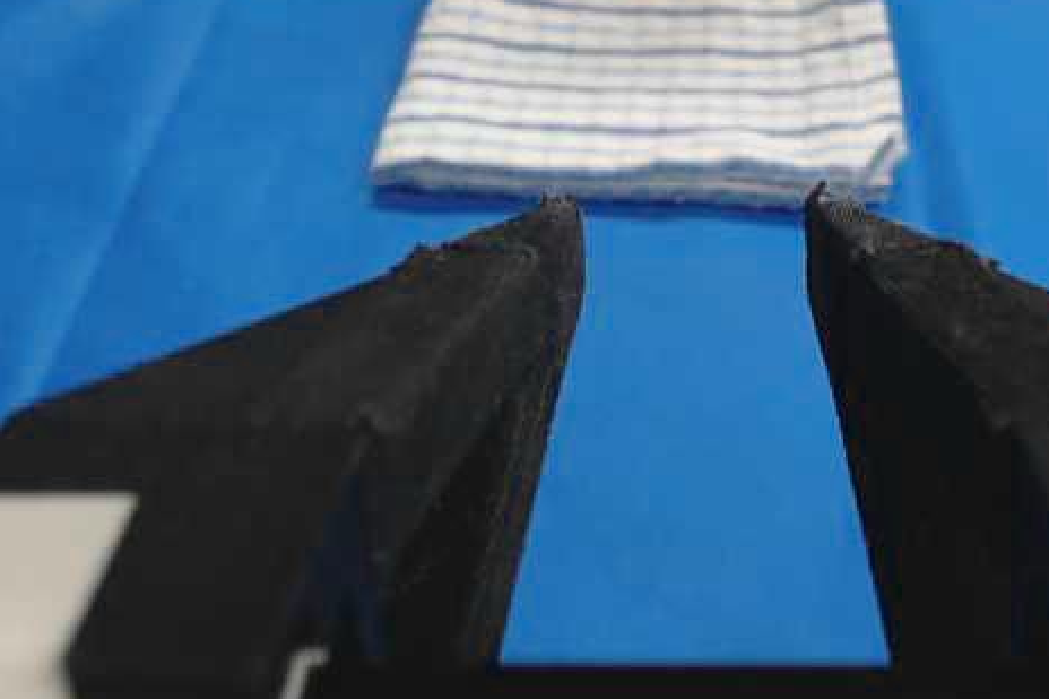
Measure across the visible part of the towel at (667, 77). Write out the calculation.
Real size ≈ 18.5 cm
Edges: (405, 73), (897, 82)
Size in pixels = sqrt((897 - 405)^2 + (82 - 73)^2) = 492 px
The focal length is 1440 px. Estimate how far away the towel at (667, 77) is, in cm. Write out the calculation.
Depth = focal length * real size / size in pixels = 1440 * 18.5 / 492 = 54.1 cm
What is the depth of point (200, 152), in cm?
52.4
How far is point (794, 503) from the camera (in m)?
0.408
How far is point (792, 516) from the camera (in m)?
0.404
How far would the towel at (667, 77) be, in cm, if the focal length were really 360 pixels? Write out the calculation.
Depth = focal length * real size / size in pixels = 360 * 18.5 / 492 = 13.5 cm
